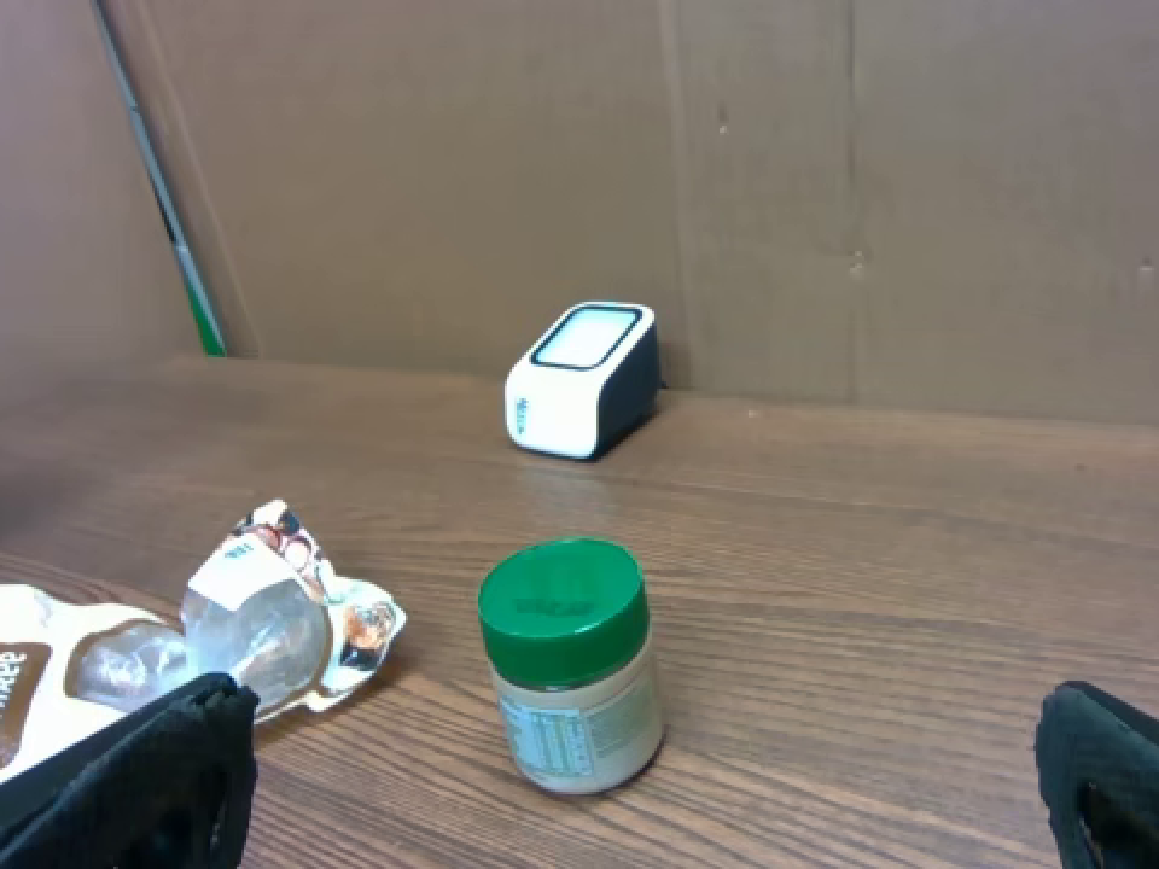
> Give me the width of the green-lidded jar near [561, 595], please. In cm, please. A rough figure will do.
6 cm.
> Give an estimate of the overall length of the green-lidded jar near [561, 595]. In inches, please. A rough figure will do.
4 in.
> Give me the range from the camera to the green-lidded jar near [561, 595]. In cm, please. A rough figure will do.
30 cm.
